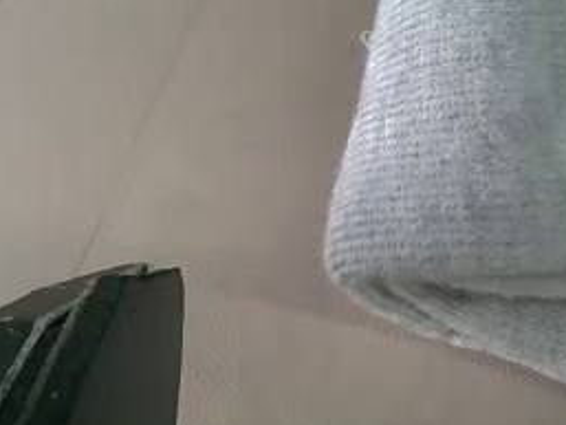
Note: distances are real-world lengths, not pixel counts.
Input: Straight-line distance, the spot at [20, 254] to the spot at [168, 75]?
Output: I get 3.9 cm.
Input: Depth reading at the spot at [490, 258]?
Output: Its depth is about 9.2 cm.
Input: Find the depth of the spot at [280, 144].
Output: About 14.1 cm.
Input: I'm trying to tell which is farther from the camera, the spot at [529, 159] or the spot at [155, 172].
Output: Farther: the spot at [155, 172]
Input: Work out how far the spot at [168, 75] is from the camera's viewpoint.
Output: The camera is 15.4 cm from the spot at [168, 75].
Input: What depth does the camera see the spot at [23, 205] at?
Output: About 14.7 cm from the camera.
